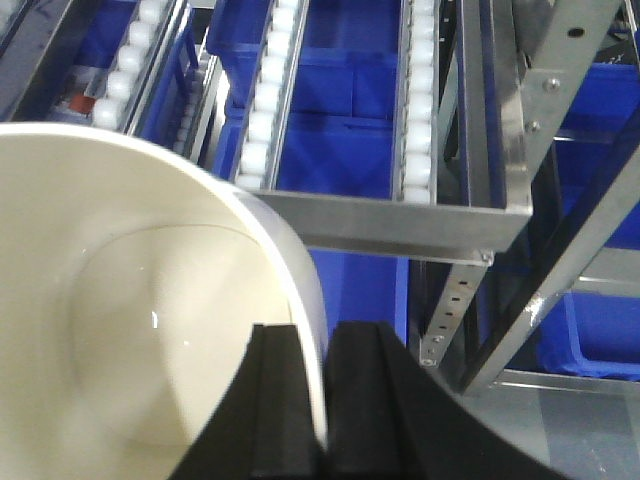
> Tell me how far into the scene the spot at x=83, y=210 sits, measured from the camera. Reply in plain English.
Estimated at 14.6cm.
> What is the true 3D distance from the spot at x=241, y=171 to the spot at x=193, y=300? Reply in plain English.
Best guess: 28.3cm.
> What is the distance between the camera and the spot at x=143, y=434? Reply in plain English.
It's about 16.8cm away.
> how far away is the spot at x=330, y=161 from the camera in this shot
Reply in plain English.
93.0cm, roughly.
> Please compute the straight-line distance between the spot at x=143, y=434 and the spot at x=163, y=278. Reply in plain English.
I get 5.3cm.
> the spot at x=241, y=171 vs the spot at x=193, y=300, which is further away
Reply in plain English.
The spot at x=241, y=171 is deeper.
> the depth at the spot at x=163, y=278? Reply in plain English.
About 17.4cm.
